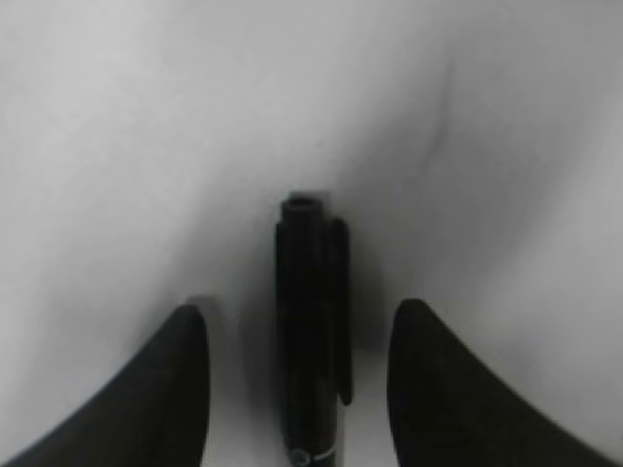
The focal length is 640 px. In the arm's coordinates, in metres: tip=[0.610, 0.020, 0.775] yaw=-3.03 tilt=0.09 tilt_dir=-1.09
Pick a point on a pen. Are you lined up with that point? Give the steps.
Pen: pixel (312, 241)
Going straight down, the gripper lands at: (301, 355)
Offset right in the picture ≈ 0.003 m
Offset up in the picture ≈ 0.024 m
Picture right, in the arm's axes = (cos(yaw), sin(yaw)) = (cos(-3.03), sin(-3.03)) = (-0.994, -0.111)
Picture up, in the arm's axes = (-sin(yaw), cos(yaw)) = (0.111, -0.994)
Move = offset right · picture right + offset up · picture up = 0.003 · (-0.994, -0.111) + 0.024 · (0.111, -0.994) = (0.000, -0.024) m
New position = tip + move = (0.610, 0.020) + (0.000, -0.024) = (0.610, -0.004) m
Distance to move = √(0.000² + (-0.024)²) = 0.024 m
Lined up (within 0.02 m)? 0.024 ≥ 0.02, so no
